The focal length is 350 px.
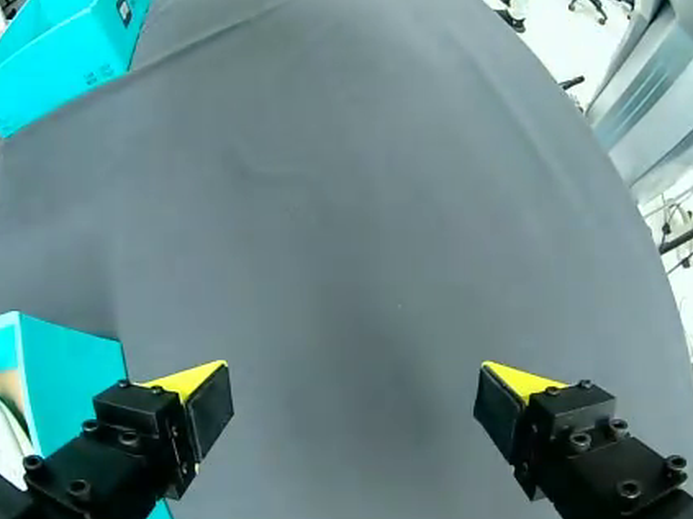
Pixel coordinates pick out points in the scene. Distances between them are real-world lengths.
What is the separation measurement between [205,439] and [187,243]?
0.898ft

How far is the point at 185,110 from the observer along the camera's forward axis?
0.37m

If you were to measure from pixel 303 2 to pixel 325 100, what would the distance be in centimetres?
25.9

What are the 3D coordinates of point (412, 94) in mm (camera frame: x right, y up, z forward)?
(82, 206, 393)

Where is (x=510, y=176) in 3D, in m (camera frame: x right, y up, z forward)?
(0.189, 0.094, 0.359)

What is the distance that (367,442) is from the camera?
0.881 ft

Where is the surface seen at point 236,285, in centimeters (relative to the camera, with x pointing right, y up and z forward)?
(-10.1, -2.5, 30.8)

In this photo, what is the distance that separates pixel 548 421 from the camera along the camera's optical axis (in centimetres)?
6.5

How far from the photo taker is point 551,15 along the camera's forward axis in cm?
178.5

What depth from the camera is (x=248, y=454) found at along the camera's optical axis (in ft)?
0.85

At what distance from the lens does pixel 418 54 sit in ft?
1.38

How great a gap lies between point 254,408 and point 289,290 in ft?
0.36

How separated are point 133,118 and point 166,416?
448 millimetres

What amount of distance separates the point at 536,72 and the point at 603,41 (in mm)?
2623

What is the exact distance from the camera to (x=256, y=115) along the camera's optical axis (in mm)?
373

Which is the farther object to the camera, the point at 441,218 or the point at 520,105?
the point at 520,105

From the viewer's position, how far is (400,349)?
296 millimetres

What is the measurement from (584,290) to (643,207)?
0.69m

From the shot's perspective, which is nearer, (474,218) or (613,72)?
(474,218)

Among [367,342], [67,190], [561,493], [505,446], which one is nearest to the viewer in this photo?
[561,493]

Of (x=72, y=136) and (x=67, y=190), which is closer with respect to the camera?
(x=67, y=190)

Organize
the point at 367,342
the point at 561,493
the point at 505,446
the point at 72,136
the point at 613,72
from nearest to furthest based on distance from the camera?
1. the point at 561,493
2. the point at 505,446
3. the point at 367,342
4. the point at 72,136
5. the point at 613,72

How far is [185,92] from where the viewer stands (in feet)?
1.26
